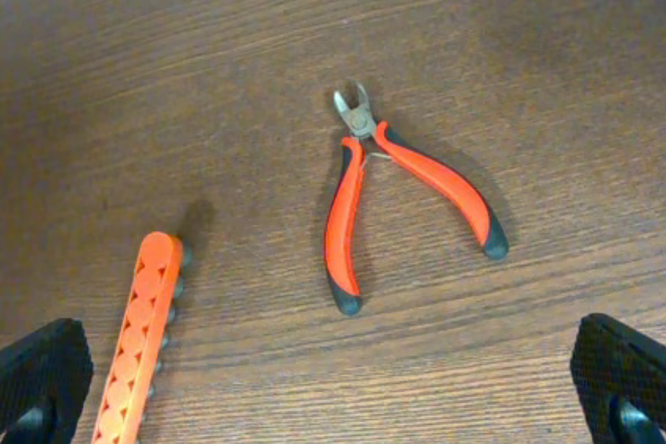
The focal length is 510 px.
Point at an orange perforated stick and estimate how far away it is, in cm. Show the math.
Position in the image: (156, 285)
Endpoints: (120, 337), (162, 347)
Span in the image = sqrt((162 - 120)^2 + (347 - 337)^2) = 43 px
Real span: about 2.0 cm
Distance from the camera = focal length * real span / span in the image = 510 * 2.0 / 43 = 23.7 cm
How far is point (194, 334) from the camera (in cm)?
25.9
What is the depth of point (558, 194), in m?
0.224
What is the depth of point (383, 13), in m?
0.275
